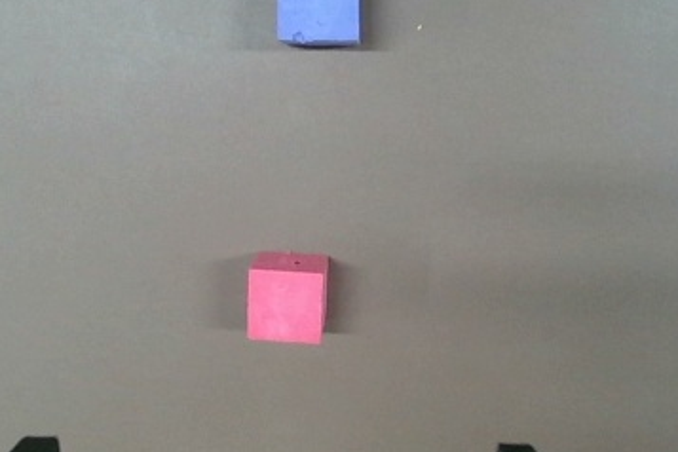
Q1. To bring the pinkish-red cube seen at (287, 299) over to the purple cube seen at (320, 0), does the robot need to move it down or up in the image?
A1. up

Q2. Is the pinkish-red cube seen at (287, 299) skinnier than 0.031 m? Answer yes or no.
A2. no

